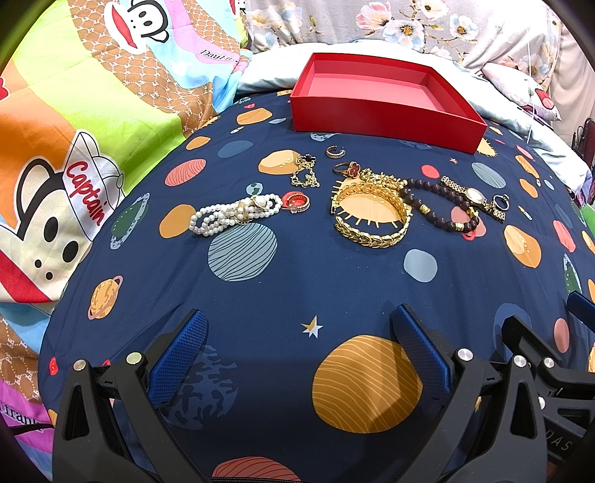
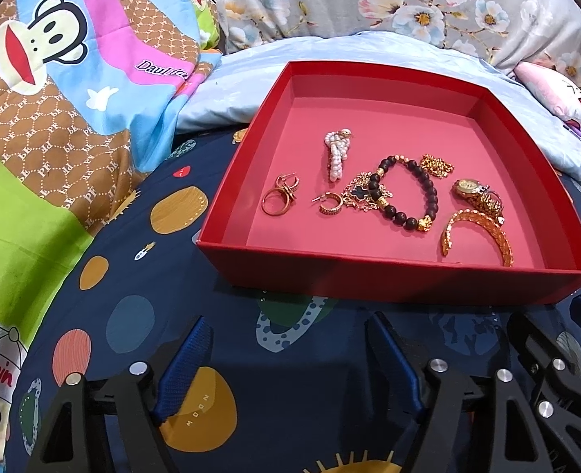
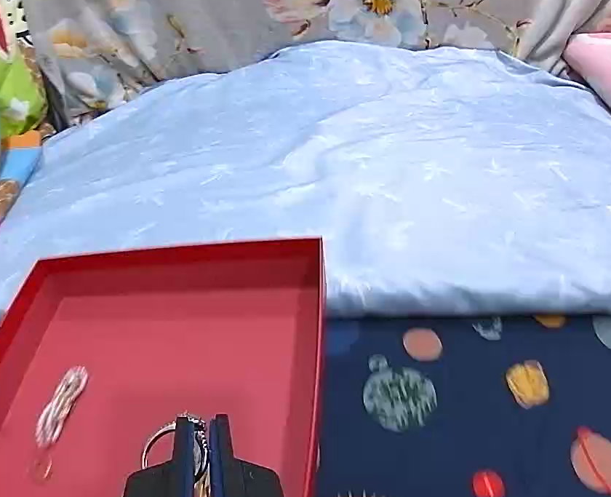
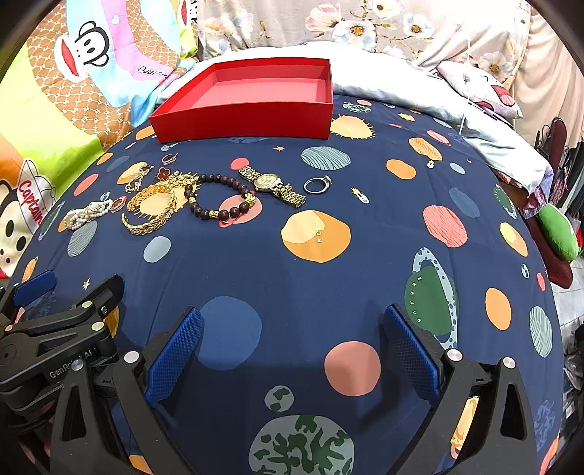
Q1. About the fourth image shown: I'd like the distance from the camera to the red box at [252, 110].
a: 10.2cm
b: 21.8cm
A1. b

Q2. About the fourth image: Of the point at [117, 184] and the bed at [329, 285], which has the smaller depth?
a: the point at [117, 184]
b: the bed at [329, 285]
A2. b

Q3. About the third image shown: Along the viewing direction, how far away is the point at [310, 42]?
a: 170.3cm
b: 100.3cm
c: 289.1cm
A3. b

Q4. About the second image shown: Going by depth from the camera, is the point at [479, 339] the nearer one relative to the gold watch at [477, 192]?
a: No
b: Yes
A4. b

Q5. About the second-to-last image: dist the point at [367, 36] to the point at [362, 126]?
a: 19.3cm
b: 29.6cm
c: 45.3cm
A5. c

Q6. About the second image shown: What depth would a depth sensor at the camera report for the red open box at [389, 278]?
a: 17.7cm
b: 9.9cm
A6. b

